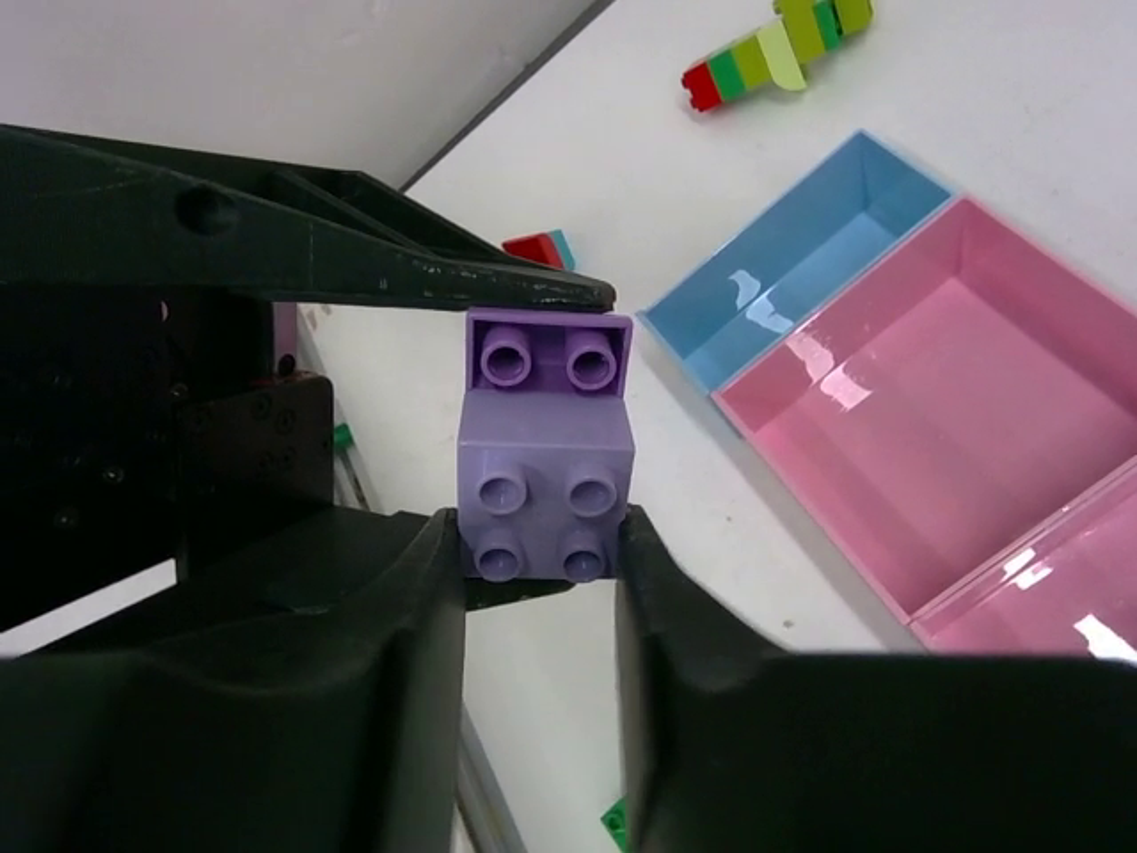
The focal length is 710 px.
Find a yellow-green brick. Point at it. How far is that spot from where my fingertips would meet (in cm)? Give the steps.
Where the fingertips would meet: pixel (547, 522), depth ≈ 14.9 cm
Yellow-green brick: pixel (748, 52), depth ≈ 49.2 cm
Ahead = object depth - fingertip depth = 49.2 - 14.9 = 34.3 cm
Right of the fingertips ≈ 13.0 cm
Down from the fingertips ≈ -28.7 cm
Total distance = √(ahead² + right² + down²) = √(34.3² + 13.0² + (-28.7)²) = 46.6 cm
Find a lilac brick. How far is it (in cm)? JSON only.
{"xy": [542, 454], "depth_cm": 12.5}
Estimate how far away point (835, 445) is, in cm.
41.2
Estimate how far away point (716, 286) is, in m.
0.44
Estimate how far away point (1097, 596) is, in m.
0.33
